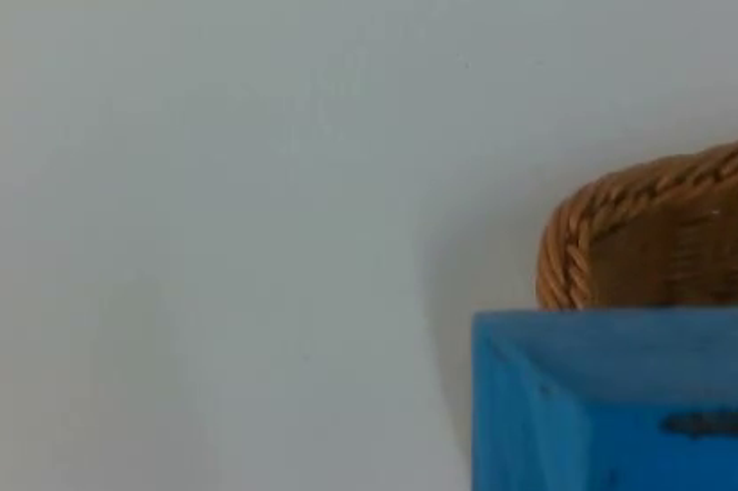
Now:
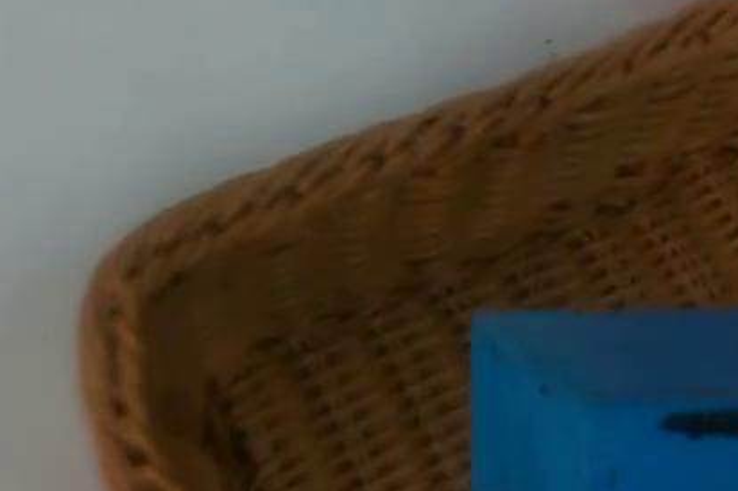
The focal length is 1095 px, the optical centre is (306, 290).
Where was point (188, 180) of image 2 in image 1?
[600, 173]
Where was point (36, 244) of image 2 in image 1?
[476, 206]
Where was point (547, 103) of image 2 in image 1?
out of view
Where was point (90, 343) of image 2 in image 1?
[548, 261]
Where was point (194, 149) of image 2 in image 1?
[607, 150]
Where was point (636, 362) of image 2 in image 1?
on the gripper
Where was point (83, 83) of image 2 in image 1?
[524, 89]
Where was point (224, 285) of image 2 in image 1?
[644, 243]
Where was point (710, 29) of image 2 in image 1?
out of view
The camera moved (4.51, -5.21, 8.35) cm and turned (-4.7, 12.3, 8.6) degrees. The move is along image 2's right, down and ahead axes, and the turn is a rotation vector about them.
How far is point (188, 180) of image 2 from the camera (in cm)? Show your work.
Match in image 1: (600, 173)
Lens distortion: small
With the camera's turn undone = (600, 173) rotated by (4.7, -12.3, -8.6) degrees = (334, 62)
Shift in x = 334 - 188 = 146 px
Pixels from centre = 334 - 306 = 28 px
Depth = (focal length × move right - pixels from centre × move ahead) / shift = (1095 × 4.51 - 28 × 8.35) / 146 = (4938.45 - 233.8) / 146 = 4704.65 / 146 = 32.2 cm
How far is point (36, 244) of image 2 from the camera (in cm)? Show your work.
Match in image 1: (476, 206)
Lens distortion: small
With the camera's turn undone = (476, 206) rotated by (4.7, -12.3, -8.6) degrees = (220, 109)
Shift in x = 220 - 36 = 184 px
Pixels from centre = 220 - 306 = -86 px
Depth = (focal length × move right - pixels from centre × move ahead) / shift = (1095 × 4.51 - (-86) × 8.35) / 184 = (4938.45 - (-718.1)) / 184 = 5656.55 / 184 = 30.7 cm
